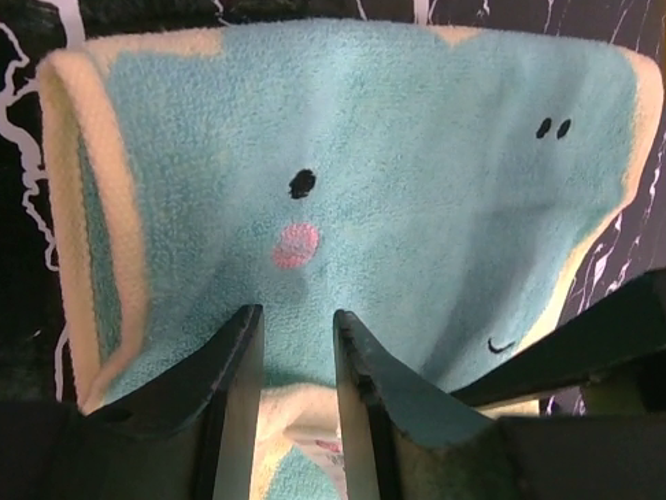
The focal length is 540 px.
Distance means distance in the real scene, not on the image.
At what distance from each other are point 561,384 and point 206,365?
0.13m

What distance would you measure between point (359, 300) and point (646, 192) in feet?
0.80

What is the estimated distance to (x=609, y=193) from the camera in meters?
0.24

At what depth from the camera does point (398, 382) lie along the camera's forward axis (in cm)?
9.2

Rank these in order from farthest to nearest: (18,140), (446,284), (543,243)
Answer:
(543,243)
(446,284)
(18,140)

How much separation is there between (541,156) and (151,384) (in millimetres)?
171

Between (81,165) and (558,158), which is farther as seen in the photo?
(558,158)

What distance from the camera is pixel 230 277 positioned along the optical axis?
5.41 inches

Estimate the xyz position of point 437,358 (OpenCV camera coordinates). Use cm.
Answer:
(4.2, 4.4, 21.9)

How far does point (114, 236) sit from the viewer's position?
0.364 ft

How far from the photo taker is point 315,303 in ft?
0.53

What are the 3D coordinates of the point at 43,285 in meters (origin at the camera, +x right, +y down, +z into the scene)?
(-0.064, 0.008, 0.115)

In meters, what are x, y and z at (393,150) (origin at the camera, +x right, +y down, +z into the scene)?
(0.017, -0.029, 0.156)

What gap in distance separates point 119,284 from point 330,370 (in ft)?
0.27

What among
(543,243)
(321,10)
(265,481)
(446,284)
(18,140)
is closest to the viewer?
(18,140)

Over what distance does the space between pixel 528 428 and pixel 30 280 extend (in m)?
0.11

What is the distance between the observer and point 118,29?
4.14 inches

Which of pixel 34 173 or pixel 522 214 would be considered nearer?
pixel 34 173

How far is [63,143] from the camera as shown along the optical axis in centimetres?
10.2

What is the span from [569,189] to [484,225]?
0.05 meters

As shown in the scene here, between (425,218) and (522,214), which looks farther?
(522,214)

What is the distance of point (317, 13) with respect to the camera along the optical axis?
0.439ft

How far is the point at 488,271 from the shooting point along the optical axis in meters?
0.21
